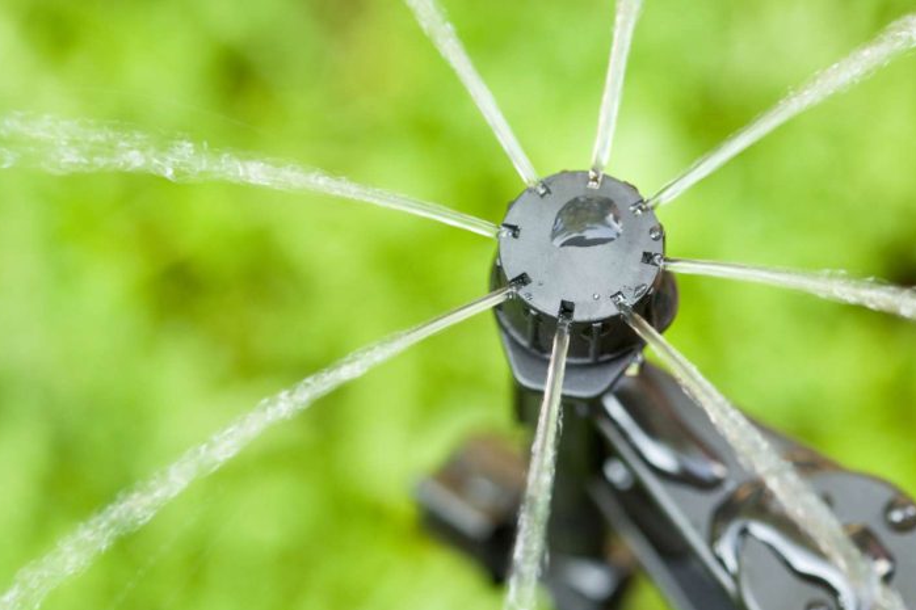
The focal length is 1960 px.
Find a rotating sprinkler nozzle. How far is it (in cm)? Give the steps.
Location: (580, 278)
Opposite edges: (567, 395), (588, 173)
Size in the image = √((588 - 567)² + (395 - 173)²) = 223 px
Real size ≈ 3.0 cm
Depth = focal length · real size / size in the image = 1960 · 3.0 / 223 = 26.4 cm
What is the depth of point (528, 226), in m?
0.266
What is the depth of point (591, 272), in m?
0.262
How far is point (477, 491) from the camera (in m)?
0.362
